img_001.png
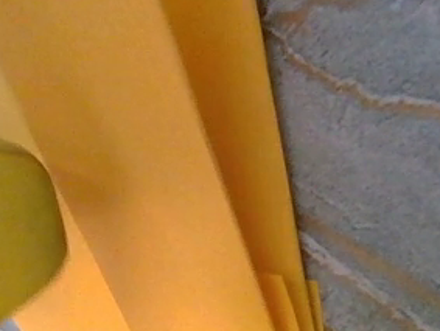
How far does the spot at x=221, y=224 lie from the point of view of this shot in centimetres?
~7.8 cm

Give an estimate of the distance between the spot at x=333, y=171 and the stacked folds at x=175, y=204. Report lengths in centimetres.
~2.4 cm

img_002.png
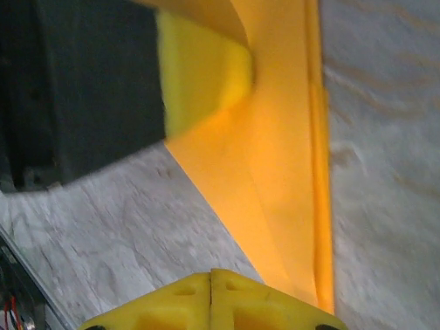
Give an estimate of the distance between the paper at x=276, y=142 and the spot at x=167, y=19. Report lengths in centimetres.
~5.3 cm

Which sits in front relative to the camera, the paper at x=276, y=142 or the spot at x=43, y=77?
the spot at x=43, y=77

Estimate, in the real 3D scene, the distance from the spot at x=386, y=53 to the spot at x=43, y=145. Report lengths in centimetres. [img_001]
~6.6 cm

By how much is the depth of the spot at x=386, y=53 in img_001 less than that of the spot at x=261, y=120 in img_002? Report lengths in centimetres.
5.7 cm

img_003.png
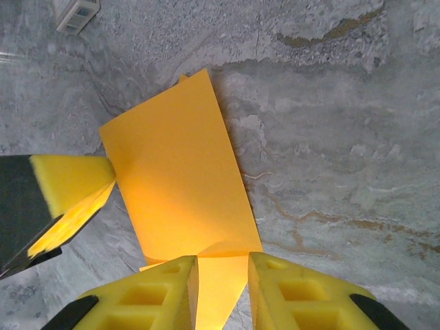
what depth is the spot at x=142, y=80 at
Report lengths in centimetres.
~19.3 cm

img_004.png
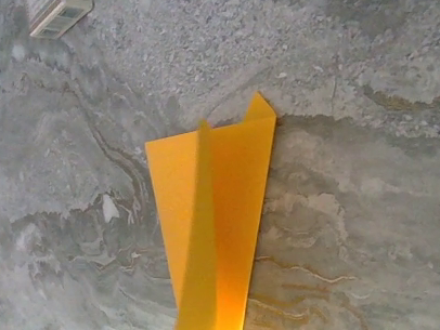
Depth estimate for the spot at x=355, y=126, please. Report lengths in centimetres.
~13.1 cm

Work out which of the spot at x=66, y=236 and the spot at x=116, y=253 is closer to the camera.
the spot at x=116, y=253

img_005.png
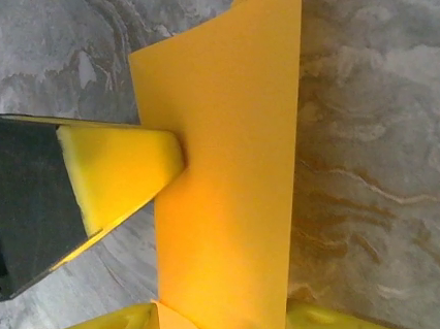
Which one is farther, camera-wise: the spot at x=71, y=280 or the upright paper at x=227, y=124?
the spot at x=71, y=280

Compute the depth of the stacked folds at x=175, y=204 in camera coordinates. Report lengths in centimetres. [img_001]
~8.3 cm

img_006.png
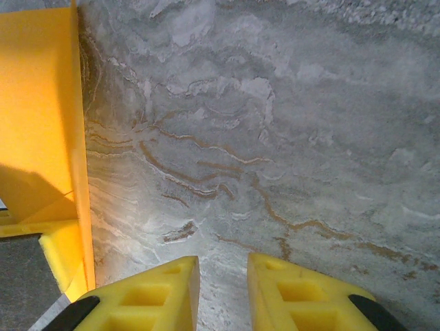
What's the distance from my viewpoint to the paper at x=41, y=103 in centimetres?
~16.7 cm

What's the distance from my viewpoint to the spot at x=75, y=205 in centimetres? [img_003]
~13.8 cm

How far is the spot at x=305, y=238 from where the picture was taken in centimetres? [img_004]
~15.0 cm

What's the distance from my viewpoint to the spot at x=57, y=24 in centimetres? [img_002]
~8.6 cm

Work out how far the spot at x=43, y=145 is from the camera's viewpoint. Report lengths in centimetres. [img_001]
~10.8 cm

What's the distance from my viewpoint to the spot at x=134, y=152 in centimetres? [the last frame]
~14.2 cm

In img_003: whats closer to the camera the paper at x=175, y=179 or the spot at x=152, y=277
the spot at x=152, y=277

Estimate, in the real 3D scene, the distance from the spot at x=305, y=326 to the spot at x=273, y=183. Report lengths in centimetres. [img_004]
~5.6 cm

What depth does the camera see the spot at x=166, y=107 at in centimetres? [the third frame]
~16.0 cm

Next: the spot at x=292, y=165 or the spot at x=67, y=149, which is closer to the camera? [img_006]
the spot at x=292, y=165

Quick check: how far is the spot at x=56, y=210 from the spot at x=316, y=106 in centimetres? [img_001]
~3.4 cm

